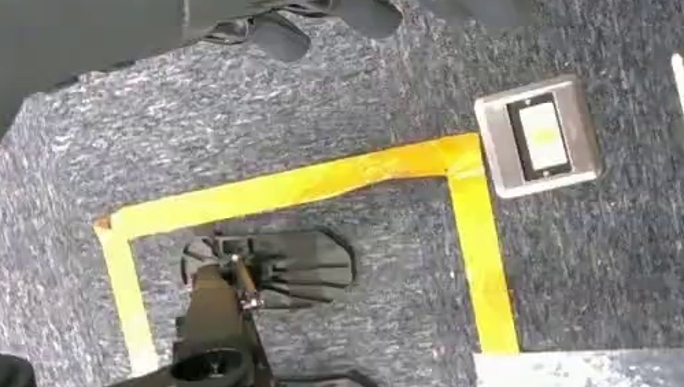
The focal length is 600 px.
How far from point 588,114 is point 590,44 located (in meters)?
0.075

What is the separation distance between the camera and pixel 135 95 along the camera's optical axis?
2.616ft

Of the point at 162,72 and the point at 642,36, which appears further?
the point at 162,72

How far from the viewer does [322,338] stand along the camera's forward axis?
77.4 centimetres

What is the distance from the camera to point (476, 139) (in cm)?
67.7

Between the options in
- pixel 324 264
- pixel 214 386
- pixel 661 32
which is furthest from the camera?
pixel 324 264

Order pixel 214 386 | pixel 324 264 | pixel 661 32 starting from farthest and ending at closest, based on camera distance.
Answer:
1. pixel 324 264
2. pixel 661 32
3. pixel 214 386

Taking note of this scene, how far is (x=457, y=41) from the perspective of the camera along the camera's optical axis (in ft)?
2.179

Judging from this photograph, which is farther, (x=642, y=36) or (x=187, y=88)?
(x=187, y=88)

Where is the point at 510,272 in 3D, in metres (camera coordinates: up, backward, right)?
(-0.091, -0.691, 0.195)

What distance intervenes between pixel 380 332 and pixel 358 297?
0.052 meters

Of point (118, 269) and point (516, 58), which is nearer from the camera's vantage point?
point (516, 58)

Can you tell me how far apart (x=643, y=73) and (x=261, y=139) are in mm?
447

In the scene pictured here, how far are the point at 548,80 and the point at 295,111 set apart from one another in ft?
0.983

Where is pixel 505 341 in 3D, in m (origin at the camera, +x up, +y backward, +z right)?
(-0.173, -0.707, 0.193)

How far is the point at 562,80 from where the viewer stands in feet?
2.097

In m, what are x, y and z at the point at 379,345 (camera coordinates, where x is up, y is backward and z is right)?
(-0.188, -0.754, 0.047)

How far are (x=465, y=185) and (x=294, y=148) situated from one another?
0.214 metres

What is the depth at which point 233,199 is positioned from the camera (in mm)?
779

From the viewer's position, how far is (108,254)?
854 millimetres

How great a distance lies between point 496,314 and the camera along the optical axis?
70.4 cm

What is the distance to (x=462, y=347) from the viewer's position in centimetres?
72.3

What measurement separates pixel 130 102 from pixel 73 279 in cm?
28.1
